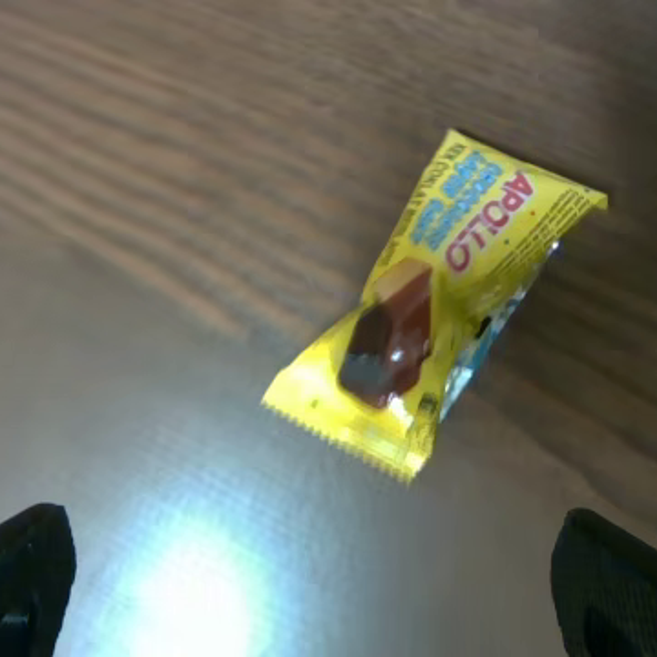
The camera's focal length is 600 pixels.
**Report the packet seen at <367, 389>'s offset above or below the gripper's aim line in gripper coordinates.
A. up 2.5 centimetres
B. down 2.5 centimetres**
B.

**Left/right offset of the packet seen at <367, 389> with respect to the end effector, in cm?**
right 1.9 centimetres

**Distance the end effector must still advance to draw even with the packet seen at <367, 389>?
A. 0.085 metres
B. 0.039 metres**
A.

